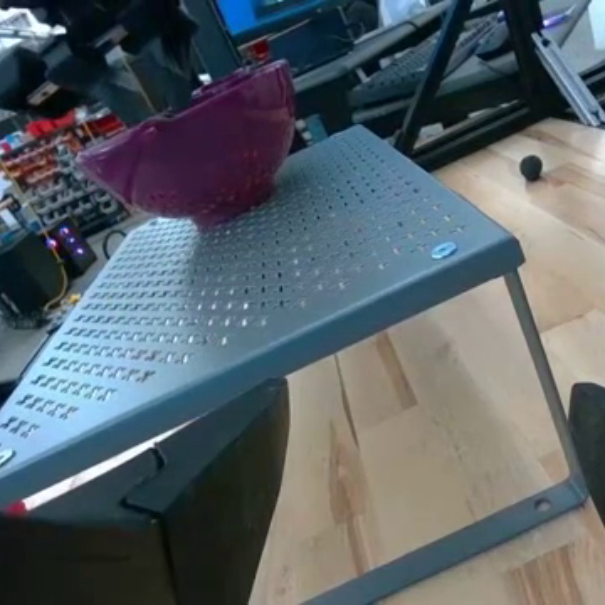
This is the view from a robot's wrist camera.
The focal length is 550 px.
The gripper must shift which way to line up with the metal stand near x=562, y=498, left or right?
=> right
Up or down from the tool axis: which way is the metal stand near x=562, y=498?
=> down
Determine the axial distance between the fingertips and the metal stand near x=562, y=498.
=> 11.2 cm
